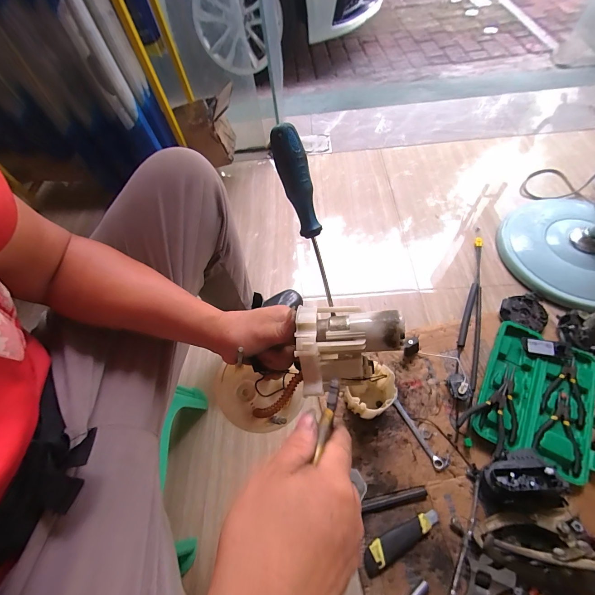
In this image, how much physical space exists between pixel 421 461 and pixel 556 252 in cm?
73.0

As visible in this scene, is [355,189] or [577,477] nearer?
[577,477]

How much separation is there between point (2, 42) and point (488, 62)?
2.615 m

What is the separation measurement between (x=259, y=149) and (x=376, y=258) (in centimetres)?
65.2

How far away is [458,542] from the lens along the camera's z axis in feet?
1.748

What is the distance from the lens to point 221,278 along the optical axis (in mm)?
504

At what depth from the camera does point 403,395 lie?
0.683m

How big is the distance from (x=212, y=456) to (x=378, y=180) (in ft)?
3.358

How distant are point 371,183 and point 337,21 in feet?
3.826

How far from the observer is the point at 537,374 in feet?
2.182

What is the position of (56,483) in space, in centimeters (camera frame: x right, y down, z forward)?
(-20.8, 16.0, 24.5)

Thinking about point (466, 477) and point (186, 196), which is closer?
point (186, 196)

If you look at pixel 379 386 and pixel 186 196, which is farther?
pixel 379 386

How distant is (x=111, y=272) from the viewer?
33.0cm

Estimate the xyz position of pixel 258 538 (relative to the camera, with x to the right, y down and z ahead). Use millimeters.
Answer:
(-20, 126, 148)

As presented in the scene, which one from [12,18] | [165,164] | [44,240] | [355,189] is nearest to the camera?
[44,240]

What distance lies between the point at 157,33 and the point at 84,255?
0.889 m

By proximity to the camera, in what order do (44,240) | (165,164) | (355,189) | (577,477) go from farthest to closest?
(355,189)
(577,477)
(165,164)
(44,240)

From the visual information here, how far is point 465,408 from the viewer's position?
0.644 m

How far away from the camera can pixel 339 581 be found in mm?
159

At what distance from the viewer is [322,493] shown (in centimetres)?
16.8

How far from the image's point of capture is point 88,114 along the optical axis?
0.771 metres

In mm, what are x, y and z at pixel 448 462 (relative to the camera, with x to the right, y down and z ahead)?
(317, 347, 598)
